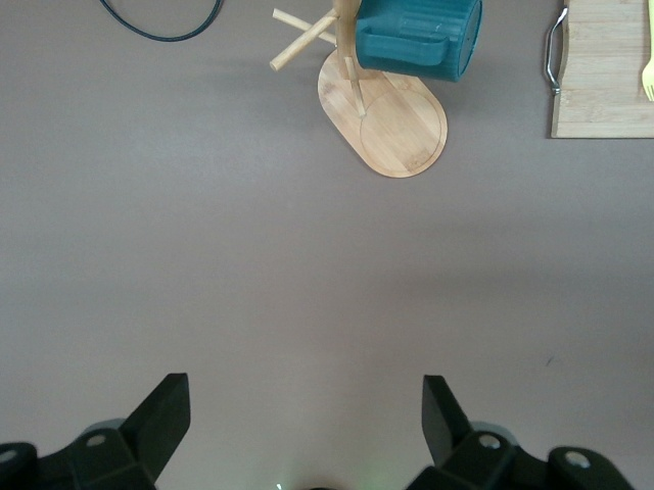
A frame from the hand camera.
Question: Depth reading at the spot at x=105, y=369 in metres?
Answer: Around 0.685 m.

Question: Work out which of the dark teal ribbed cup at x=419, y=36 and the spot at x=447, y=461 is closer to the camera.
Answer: That's the spot at x=447, y=461.

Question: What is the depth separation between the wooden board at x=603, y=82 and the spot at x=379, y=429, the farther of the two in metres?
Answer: Looks like 0.127 m.

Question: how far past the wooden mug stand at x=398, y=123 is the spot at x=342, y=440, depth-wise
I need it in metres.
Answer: I'd say 0.106 m.

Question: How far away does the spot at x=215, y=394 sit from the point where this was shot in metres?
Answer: Close to 0.685 m.

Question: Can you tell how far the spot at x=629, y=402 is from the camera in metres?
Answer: The depth is 0.659 m.

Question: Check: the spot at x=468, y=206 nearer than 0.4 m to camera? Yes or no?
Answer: No

